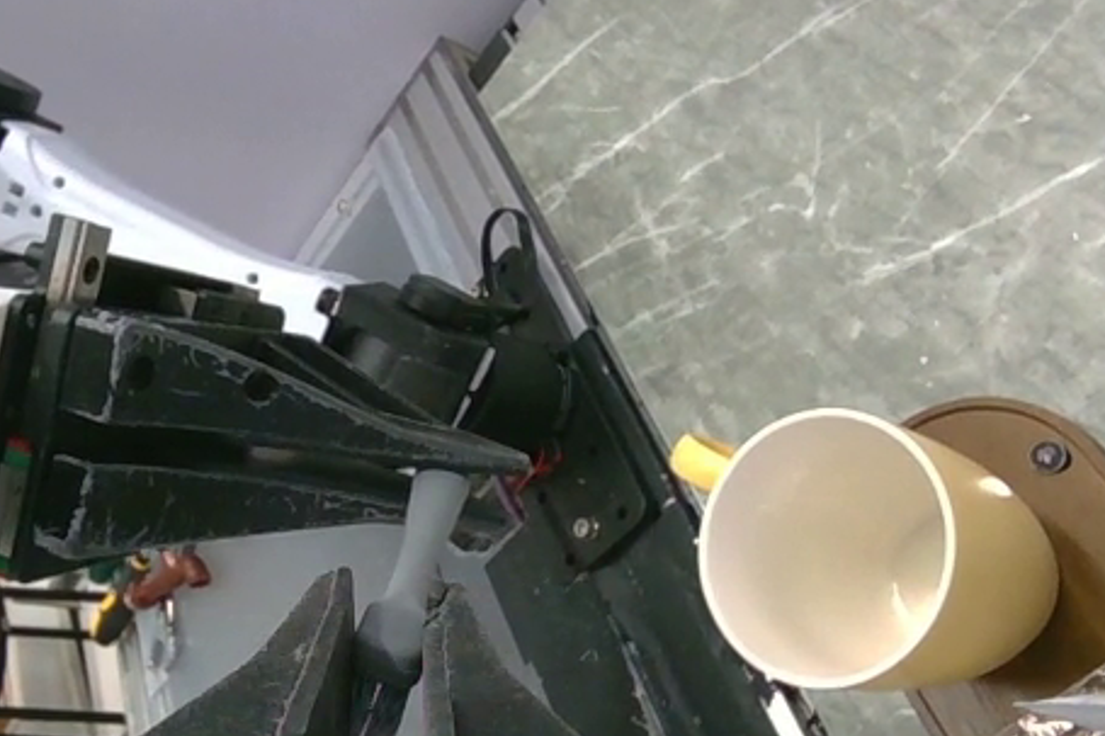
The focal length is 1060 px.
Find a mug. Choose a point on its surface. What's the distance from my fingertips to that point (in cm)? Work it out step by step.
Where the fingertips would meet: at (391, 594), depth ≈ 14.9 cm
Mug: at (873, 550), depth ≈ 36.9 cm
Ahead = object depth − fingertip depth = 36.9 − 14.9 = 22.0 cm
Right of the fingertips ≈ 16.1 cm
Down from the fingertips ≈ 1.3 cm
Total distance = √(ahead² + right² + down²) = √(22.0² + 16.1² + 1.3²) = 27.3 cm
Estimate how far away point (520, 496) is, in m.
0.59
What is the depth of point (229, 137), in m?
0.74
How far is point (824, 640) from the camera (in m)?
0.34
